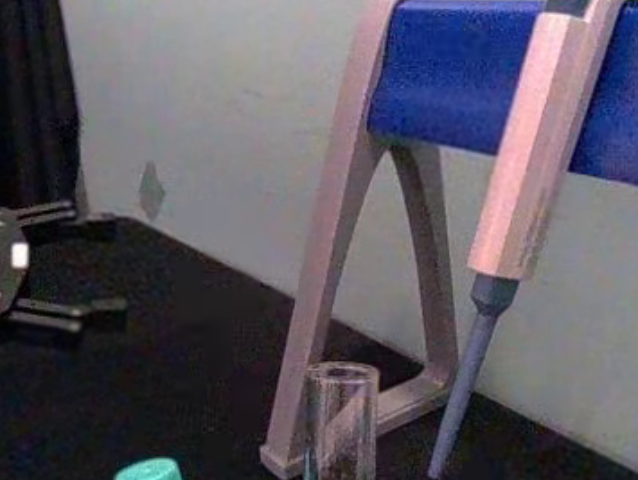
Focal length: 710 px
The point at <443, 387> appears at a camera distance of 49.7 cm.
Relative to the camera, the point at <2, 85> sits at a depth of 93.3 cm.
Of the point at <40, 29> and the point at <441, 8>, the more remote from the camera is the point at <40, 29>.
